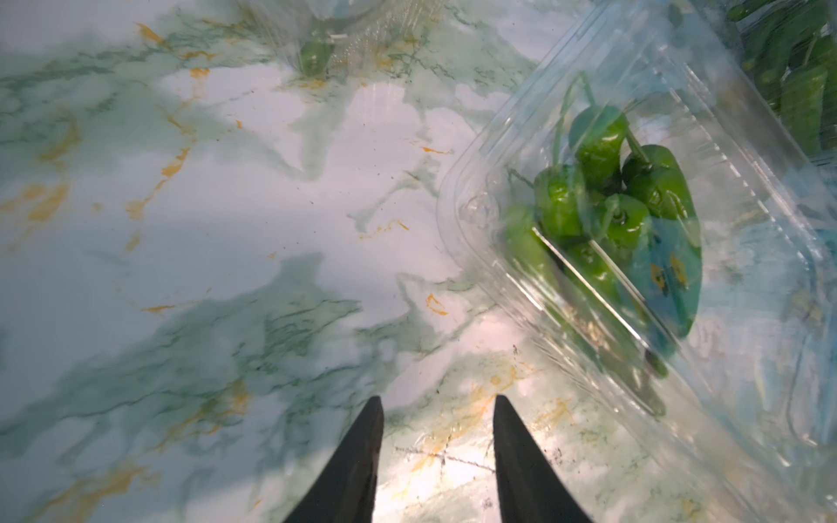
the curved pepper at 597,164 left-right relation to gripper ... Right
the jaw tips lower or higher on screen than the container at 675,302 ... Lower
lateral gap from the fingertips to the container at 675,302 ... Right 11.3 centimetres
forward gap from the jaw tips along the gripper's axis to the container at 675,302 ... 4.8 centimetres
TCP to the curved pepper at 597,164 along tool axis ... 7.4 centimetres
